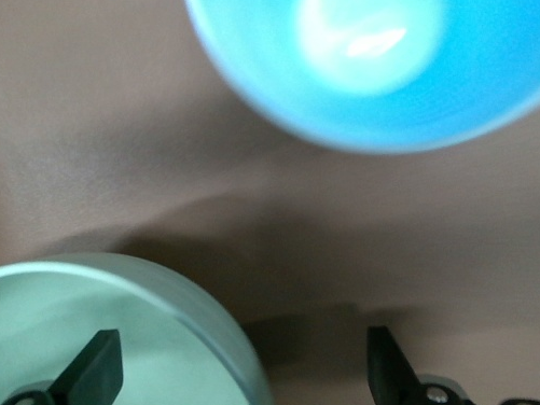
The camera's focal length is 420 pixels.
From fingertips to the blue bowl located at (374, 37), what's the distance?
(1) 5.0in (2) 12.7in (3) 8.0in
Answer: 1
